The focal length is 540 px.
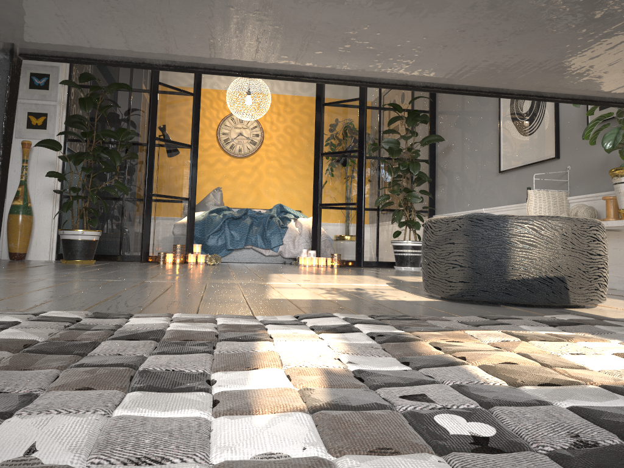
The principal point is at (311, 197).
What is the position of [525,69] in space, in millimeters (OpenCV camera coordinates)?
(302, -181, 764)

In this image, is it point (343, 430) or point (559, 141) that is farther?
point (559, 141)

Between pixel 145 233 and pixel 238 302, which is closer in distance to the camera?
pixel 238 302

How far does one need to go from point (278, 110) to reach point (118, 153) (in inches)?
152

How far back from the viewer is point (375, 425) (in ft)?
1.76

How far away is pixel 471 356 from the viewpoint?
895 mm

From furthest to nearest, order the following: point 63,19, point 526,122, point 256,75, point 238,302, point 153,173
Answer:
point 153,173 > point 526,122 > point 238,302 > point 256,75 > point 63,19

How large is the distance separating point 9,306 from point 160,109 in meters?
3.96

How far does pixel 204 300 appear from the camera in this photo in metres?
1.92

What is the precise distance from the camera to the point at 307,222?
20.9 feet

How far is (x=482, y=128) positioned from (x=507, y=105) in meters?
0.50

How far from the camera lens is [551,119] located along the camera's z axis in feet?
13.0

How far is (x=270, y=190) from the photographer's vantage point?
8.47m

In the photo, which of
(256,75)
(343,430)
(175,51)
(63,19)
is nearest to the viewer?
(343,430)

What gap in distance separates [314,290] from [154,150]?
3.26m

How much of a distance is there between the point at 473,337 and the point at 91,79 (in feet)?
16.5

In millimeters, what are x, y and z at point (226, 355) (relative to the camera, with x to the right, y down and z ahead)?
(-133, 248, 843)

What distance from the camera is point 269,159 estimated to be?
335 inches

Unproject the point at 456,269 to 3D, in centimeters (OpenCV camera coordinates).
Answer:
(55, 28, 206)

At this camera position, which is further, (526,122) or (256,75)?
(526,122)

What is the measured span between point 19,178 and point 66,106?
2.81ft

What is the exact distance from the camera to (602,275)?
202 centimetres

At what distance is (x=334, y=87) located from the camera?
5871 mm
